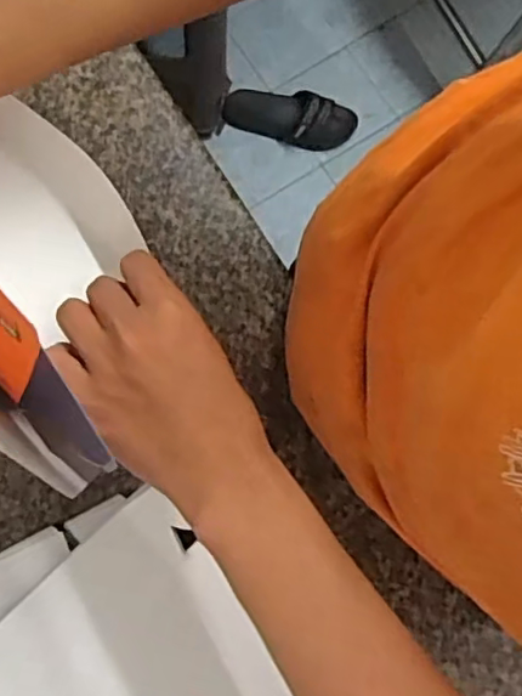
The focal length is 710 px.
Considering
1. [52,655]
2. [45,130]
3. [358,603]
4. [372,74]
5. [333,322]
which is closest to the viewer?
[358,603]

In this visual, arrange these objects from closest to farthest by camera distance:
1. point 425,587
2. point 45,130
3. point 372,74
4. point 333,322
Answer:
1. point 45,130
2. point 333,322
3. point 425,587
4. point 372,74

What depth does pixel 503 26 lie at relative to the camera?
1572mm

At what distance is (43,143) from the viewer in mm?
414

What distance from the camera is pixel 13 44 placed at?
33.9 cm

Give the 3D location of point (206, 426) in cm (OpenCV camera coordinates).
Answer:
(-2.9, 3.9, 36.4)

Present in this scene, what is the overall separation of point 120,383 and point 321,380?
16.7cm

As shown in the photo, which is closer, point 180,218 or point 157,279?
point 157,279

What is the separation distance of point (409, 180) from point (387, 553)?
307 mm

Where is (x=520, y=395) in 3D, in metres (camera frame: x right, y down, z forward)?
(0.110, 0.020, 0.332)

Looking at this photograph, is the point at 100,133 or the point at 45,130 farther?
the point at 100,133

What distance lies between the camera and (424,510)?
44.0 cm

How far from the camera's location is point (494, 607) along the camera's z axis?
420 millimetres

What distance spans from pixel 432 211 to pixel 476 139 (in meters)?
0.049

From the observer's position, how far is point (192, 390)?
36.4 centimetres

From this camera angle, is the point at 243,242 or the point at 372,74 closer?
the point at 243,242

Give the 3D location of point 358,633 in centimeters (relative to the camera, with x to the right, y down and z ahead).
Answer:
(4.2, 12.7, 33.8)

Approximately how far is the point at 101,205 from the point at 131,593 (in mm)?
297

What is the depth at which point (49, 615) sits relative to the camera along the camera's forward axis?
530 mm

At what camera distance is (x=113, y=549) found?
0.543 metres

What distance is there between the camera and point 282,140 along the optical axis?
1487 mm

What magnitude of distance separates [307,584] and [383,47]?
1.423m

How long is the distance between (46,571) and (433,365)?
0.333 metres
